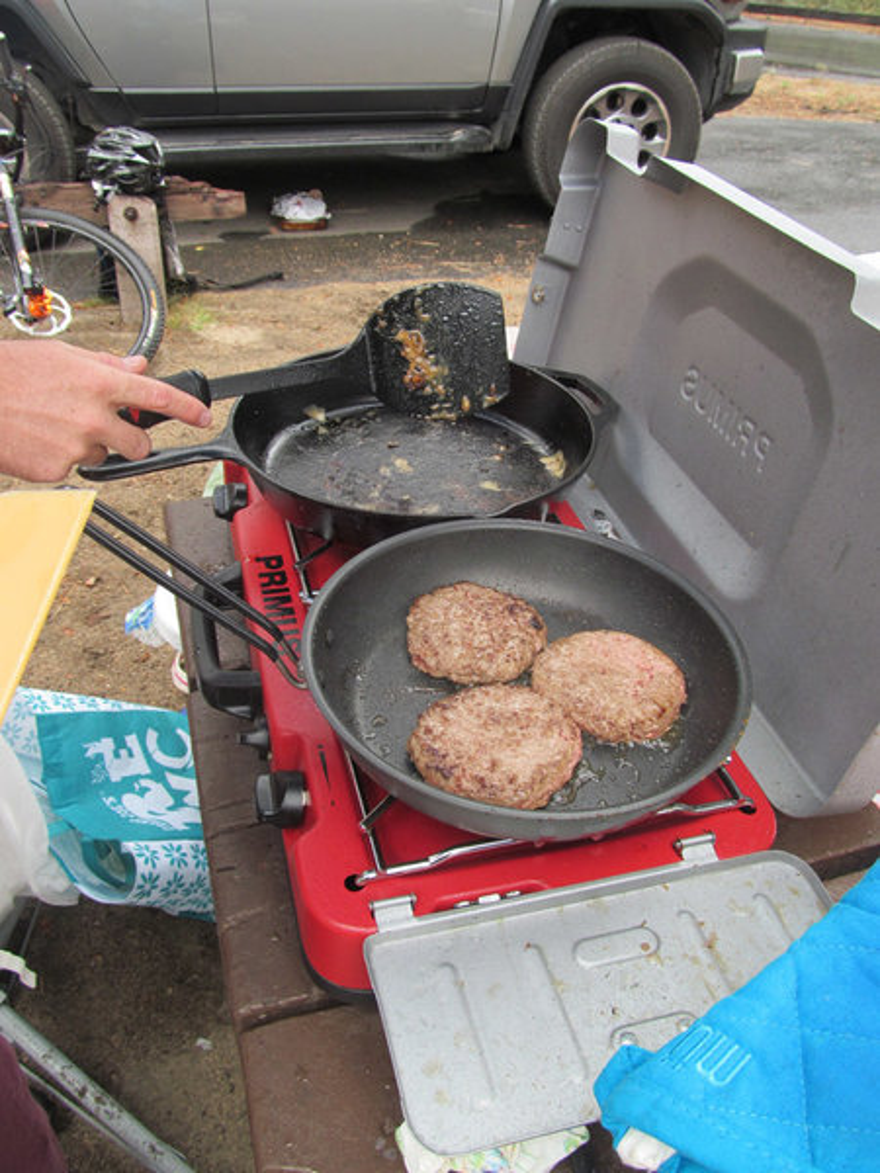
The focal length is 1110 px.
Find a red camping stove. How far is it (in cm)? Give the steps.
Location: (394, 833)
Endpoints: (198, 669), (746, 853)
Span in pixels = √((746 - 198)² + (853 - 669)²) = 578 px
Real span ≈ 31.6 cm
Depth = focal length × real span / span in pixels = 1110 × 31.6 / 578 = 60.7 cm
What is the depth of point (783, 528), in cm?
68.3
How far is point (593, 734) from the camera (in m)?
0.651
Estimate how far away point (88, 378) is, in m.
0.624
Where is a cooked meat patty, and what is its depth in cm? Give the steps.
Location: (497, 745)
Endpoints: (409, 739), (581, 753)
Span in pixels = √((581 - 409)² + (753 - 739)²) = 173 px
Real span ≈ 9.5 cm
Depth = focal length × real span / span in pixels = 1110 × 9.5 / 173 = 61.0 cm
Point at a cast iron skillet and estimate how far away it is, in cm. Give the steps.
Location: (394, 454)
Endpoints: (81, 470), (593, 450)
Span in pixels = √((593 - 81)² + (470 - 450)²) = 512 px
Real span ≈ 39.1 cm
Depth = focal length × real span / span in pixels = 1110 × 39.1 / 512 = 84.8 cm
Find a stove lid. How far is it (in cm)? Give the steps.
Location: (570, 986)
Endpoints: (394, 1064), (816, 880)
Span in pixels = √((816 - 394)² + (1064 - 880)²) = 460 px
Real span ≈ 22.9 cm
Depth = focal length × real span / span in pixels = 1110 × 22.9 / 460 = 55.3 cm
